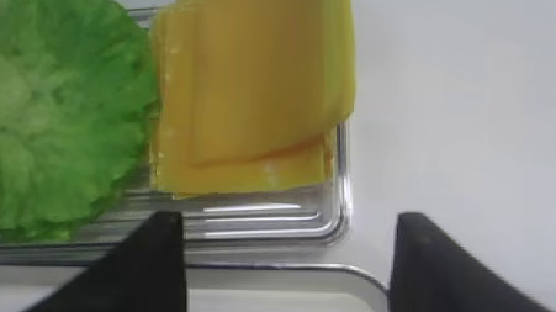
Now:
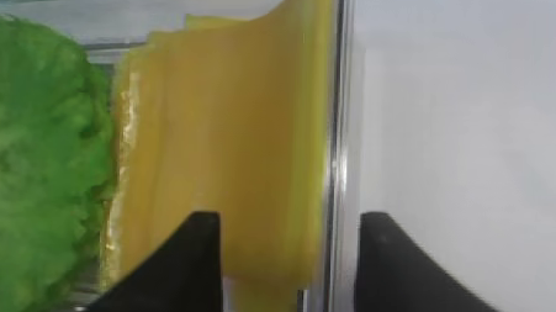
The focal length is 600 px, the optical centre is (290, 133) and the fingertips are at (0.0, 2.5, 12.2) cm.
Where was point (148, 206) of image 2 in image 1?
[191, 120]
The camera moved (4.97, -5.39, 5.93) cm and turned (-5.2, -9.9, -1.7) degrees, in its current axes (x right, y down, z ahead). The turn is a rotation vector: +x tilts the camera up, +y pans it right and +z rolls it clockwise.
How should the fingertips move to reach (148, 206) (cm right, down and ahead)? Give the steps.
Match in image 1: (191, 120)
Lens distortion: small
With the camera's turn undone = (191, 120) rotated by (5.2, 9.9, 1.7) degrees = (297, 64)
Parallax in x = 297 - 148 = 149 px
Pixels from centre = 297 - 290 = 7 px
Depth = (focal length * move right - pixels from centre * move ahead) / parallax = (600 * 4.97 - 7 * 5.93) / 149 = (2982 - 41.51) / 149 = 2940.49 / 149 = 19.7 cm
Right of the camera = (x - centre x) * depth / focal length = (148 - 290) * 19.7 / 600 = -4.7 cm
Down from the camera = (y - centre y) * depth / focal length = (206 - 133) * 19.7 / 600 = 2.4 cm
Offset = (right, down, depth) - fingertips = (-4.7, 2.4, 19.7) - (0.0, 2.5, 12.2) = (-4.7, -0.1, 7.5) cm
If I closed now, would that point be between the fingertips? no
